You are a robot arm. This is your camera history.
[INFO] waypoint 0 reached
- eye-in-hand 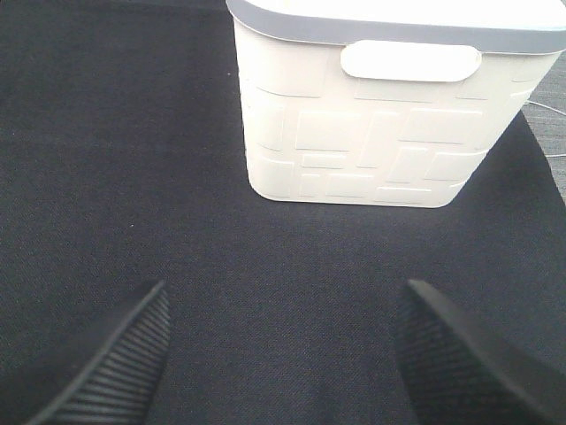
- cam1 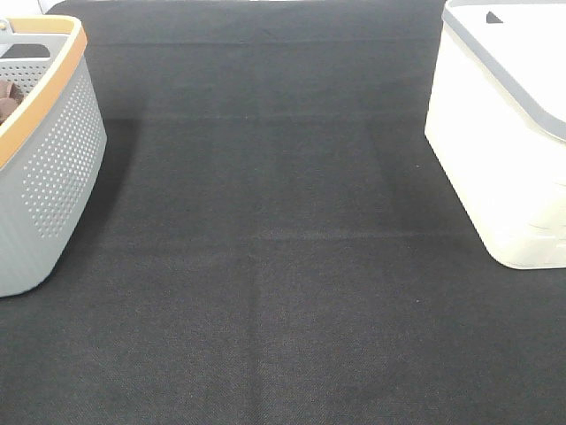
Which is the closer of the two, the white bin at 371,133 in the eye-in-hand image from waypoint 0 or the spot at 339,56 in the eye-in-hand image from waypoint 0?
Closer: the spot at 339,56 in the eye-in-hand image from waypoint 0
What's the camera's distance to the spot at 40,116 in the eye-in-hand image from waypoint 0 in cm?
49.9 centimeters from the camera.
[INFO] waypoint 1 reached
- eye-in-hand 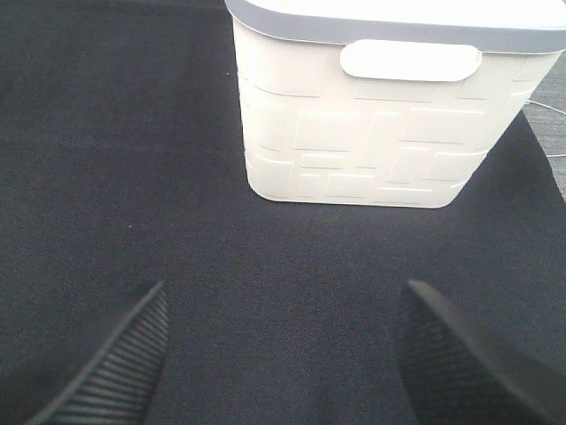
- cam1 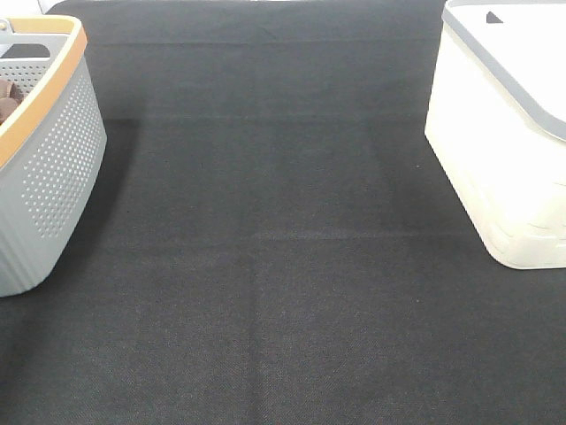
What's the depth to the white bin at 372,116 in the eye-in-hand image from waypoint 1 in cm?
33.4 centimeters or so.
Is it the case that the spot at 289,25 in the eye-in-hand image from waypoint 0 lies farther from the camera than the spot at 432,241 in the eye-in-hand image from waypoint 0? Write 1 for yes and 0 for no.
0
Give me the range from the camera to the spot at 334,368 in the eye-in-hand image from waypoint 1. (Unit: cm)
Roughly 35.5 centimeters.
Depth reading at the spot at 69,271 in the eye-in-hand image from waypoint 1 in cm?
Maybe 38.8 centimeters.
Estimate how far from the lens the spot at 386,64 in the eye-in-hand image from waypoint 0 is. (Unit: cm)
Around 29.0 centimeters.
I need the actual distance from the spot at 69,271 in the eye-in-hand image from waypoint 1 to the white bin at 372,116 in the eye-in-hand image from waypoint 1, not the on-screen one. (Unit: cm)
They're about 28.4 centimeters apart.
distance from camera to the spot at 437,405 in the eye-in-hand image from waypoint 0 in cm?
The spot at 437,405 in the eye-in-hand image from waypoint 0 sits about 9.6 centimeters away.
